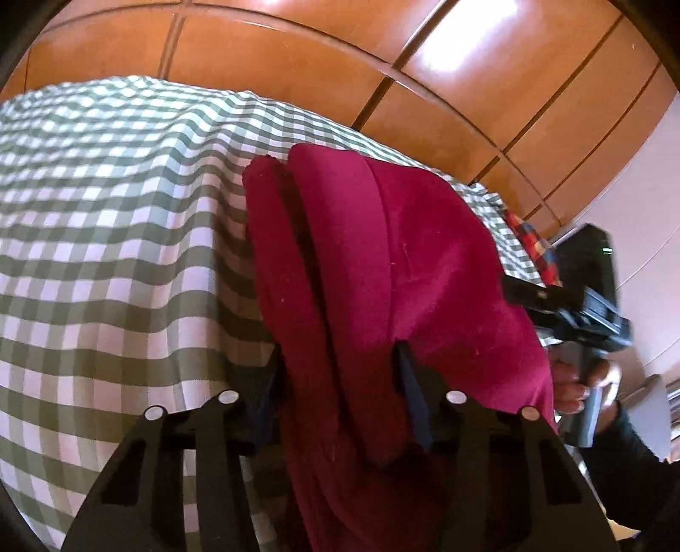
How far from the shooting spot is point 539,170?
59.5 cm

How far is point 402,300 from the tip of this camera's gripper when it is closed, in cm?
4.3

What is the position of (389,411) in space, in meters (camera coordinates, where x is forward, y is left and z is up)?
(0.098, -0.021, -0.053)

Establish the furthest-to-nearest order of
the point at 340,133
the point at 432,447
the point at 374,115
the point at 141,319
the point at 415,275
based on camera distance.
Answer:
the point at 374,115 → the point at 340,133 → the point at 415,275 → the point at 141,319 → the point at 432,447

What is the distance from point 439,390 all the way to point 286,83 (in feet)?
1.60

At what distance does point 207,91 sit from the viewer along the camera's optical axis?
0.844 feet

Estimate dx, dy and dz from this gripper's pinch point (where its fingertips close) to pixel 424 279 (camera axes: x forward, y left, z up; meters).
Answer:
(0.016, -0.050, 0.038)

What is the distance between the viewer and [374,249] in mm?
133

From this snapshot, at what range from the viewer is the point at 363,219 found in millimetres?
138

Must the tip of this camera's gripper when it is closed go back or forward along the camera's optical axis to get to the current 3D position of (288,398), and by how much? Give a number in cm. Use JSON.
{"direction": "back", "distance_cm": 3.0}

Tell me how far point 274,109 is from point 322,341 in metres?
0.33

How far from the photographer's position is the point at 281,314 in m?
0.11

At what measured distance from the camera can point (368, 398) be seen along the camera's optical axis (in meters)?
0.10

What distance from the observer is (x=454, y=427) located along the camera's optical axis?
0.07m

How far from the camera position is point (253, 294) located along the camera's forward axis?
0.510 feet

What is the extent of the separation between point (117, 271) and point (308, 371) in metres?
0.12

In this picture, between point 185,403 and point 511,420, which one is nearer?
point 511,420

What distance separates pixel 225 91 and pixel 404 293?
36.5 cm

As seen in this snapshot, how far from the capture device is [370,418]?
0.10 m

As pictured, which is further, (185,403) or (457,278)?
(457,278)

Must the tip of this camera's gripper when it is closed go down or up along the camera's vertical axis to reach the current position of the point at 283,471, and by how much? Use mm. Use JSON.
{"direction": "down", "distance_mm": 57}

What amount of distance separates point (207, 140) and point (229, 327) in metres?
0.19

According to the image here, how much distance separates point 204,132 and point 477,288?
284 mm

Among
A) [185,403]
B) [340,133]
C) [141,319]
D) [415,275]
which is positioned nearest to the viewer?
[185,403]

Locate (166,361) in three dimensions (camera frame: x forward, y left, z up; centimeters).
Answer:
(10.3, 8.3, -3.7)

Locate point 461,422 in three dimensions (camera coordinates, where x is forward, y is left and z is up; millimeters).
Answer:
(64, -37, -41)

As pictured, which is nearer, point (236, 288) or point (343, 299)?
point (343, 299)
